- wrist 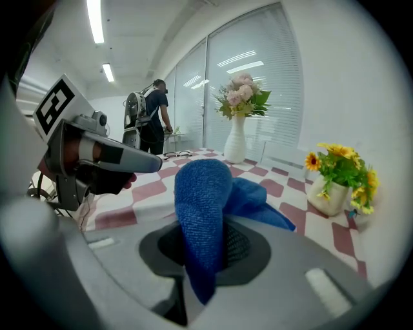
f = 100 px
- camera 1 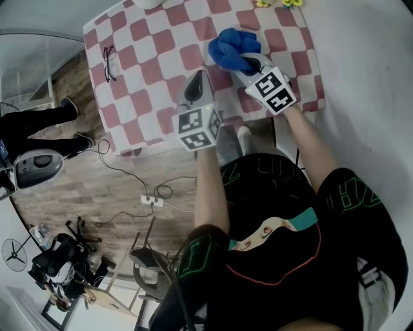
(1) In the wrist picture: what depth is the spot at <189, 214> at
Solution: 7.0 centimeters.
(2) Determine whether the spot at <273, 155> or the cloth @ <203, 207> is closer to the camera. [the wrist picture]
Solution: The cloth @ <203, 207>.
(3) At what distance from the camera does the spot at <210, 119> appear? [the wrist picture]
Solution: 117.9 centimeters.
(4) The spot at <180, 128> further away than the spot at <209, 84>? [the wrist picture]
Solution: Yes.
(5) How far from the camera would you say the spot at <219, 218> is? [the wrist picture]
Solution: 7.1 centimeters.
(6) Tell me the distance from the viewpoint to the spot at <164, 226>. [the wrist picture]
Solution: 6.5 centimeters.
